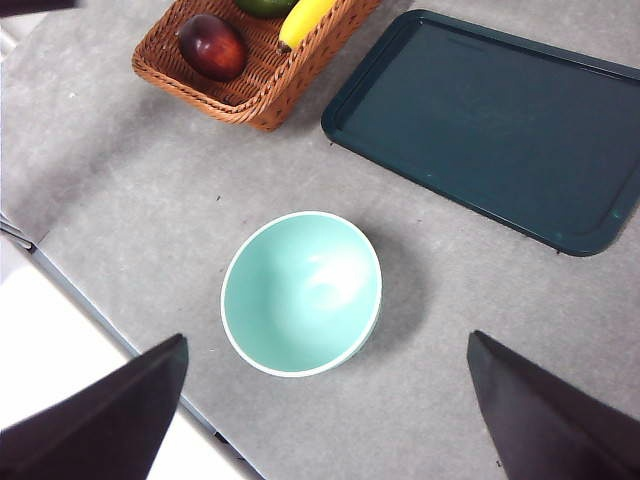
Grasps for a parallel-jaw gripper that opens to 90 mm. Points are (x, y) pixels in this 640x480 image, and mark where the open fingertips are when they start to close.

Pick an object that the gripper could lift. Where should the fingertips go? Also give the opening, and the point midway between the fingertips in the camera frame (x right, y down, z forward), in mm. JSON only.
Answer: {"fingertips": [[248, 373], [286, 325]], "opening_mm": 45, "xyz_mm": [-46, 84, 342]}

